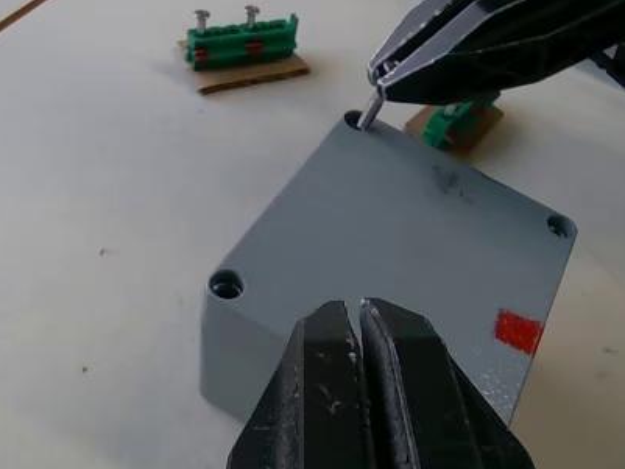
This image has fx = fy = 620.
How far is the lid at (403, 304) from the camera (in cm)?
14.0
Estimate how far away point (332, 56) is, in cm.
27.7
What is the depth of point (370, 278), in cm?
14.3
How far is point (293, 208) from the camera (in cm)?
15.1
